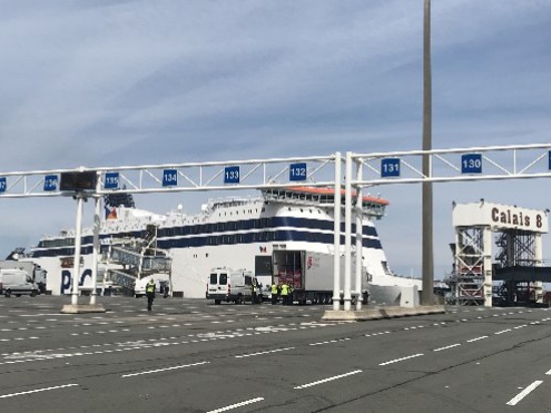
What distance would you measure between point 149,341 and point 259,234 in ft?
177

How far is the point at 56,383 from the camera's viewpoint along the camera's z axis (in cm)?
1100

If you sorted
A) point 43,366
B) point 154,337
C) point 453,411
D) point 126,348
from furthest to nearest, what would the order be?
point 154,337
point 126,348
point 43,366
point 453,411

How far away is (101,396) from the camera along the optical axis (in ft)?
31.9

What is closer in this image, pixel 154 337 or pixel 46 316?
pixel 154 337

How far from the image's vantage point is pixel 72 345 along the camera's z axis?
18017 mm

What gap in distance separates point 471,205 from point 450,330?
5407 centimetres

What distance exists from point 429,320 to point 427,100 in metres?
16.5

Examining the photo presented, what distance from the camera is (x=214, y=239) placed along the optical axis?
77.8 metres

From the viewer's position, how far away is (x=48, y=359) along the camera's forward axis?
14.7 meters

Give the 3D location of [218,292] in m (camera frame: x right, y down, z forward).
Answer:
(-4.19, 6.32, 53.29)

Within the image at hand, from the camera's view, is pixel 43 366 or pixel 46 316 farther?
pixel 46 316

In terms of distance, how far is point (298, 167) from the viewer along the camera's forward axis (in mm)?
33570

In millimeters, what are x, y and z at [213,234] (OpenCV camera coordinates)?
(-6742, 3009, 78104)

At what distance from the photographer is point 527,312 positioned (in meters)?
48.8

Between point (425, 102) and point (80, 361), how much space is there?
3482cm

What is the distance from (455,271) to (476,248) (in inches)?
136

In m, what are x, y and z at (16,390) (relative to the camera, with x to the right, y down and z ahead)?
(-3.71, 2.63, 10.26)

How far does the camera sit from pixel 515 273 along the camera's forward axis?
77.7 m

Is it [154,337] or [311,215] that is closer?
[154,337]

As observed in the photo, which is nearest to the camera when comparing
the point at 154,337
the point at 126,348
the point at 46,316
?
the point at 126,348

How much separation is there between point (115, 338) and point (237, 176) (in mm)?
15496

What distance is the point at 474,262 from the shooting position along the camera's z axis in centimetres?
7800
